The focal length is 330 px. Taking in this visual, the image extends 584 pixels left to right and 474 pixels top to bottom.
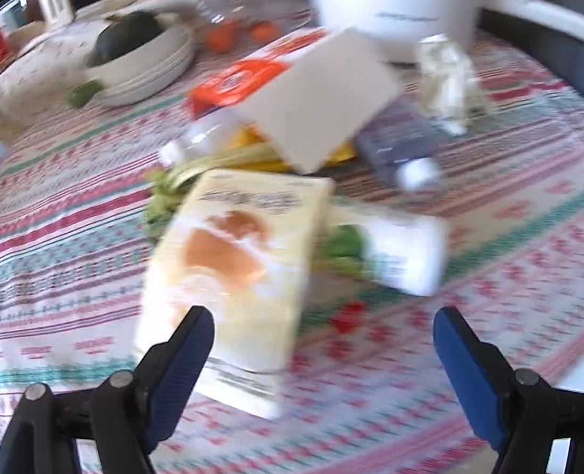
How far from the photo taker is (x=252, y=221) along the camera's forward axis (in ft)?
0.601

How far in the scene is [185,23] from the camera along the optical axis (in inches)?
14.92

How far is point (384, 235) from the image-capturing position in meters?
0.182

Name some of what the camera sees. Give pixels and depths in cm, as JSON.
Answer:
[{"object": "white jar", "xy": [401, 253], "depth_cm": 17.9}, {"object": "patterned tablecloth", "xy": [524, 263], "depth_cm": 20.3}, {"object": "dark vegetable", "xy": [126, 36], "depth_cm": 32.9}, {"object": "plastic bottle", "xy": [404, 151], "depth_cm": 21.7}, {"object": "cream snack box", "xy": [235, 279], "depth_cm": 17.0}, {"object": "white-and-orange carton", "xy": [316, 103], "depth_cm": 20.6}]

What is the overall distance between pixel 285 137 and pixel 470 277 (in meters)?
0.159

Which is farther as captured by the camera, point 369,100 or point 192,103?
point 192,103

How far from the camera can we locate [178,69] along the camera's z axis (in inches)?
14.78

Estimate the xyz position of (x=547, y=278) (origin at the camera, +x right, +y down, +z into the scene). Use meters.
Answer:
(0.192, 0.034, 0.192)

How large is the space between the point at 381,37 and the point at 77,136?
0.410 m

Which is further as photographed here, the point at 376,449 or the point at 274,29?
the point at 274,29

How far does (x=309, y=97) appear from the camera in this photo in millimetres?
204

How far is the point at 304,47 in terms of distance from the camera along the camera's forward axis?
0.212m

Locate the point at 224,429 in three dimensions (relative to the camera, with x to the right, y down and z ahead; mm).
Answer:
(-44, 118, 175)

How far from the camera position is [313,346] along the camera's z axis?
0.199m

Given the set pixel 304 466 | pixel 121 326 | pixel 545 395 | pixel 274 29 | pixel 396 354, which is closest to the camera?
pixel 545 395

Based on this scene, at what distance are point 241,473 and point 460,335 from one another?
157 millimetres

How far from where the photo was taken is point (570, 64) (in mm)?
337

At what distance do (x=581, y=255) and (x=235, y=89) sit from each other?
0.299m
